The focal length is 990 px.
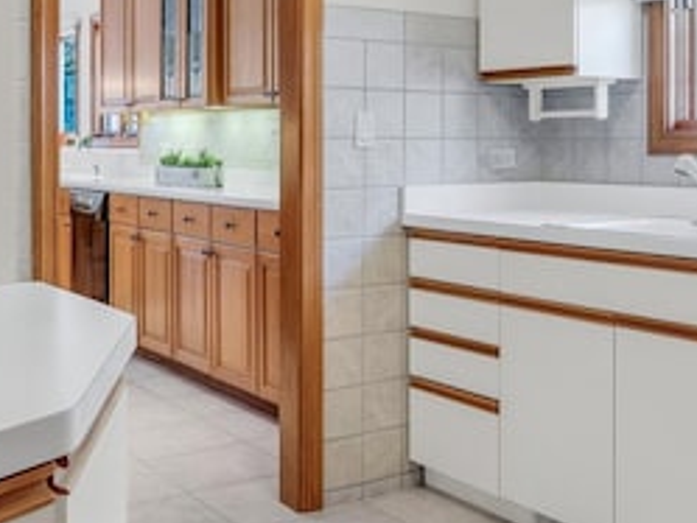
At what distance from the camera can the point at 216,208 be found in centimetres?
419

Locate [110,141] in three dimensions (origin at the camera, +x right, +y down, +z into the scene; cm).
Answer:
(-158, -82, 679)

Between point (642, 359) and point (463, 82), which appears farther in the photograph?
point (463, 82)

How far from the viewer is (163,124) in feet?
19.9

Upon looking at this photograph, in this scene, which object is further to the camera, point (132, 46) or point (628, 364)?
point (132, 46)

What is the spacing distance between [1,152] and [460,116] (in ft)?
6.81

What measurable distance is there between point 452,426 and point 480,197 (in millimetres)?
788

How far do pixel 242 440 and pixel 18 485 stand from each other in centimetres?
317

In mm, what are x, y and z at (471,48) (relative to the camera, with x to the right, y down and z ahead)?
(432, -745, 3385)

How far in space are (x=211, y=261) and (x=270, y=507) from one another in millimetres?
1340

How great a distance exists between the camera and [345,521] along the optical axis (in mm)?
3131

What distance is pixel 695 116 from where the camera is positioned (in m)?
3.05

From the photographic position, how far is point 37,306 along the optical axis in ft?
4.46

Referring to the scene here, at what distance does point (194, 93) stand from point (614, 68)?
233cm

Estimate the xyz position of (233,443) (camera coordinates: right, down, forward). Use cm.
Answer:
(-42, 67, 392)

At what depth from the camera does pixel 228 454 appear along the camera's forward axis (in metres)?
3.79

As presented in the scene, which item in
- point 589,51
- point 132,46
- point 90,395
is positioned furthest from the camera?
point 132,46

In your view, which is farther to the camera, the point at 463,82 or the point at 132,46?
the point at 132,46

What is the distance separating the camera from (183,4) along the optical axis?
483cm

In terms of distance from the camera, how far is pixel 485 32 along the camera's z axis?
10.9 feet

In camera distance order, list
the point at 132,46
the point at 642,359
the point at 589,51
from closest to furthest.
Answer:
the point at 642,359
the point at 589,51
the point at 132,46

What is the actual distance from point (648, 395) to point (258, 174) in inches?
111

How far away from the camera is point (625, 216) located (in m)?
3.18
